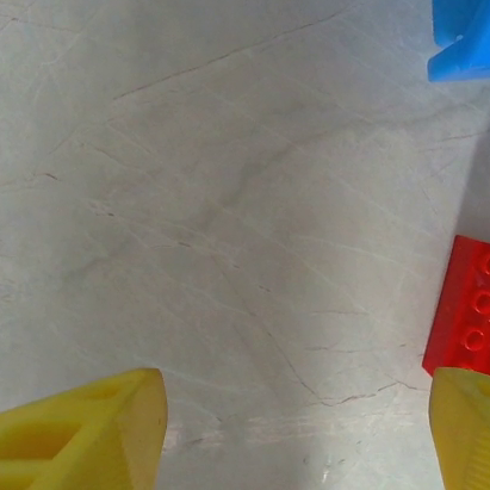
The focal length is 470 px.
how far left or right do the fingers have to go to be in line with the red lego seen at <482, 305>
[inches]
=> right: 3.0
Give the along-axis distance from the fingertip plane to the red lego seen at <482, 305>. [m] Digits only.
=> 0.088
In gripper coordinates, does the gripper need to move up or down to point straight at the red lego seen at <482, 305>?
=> down
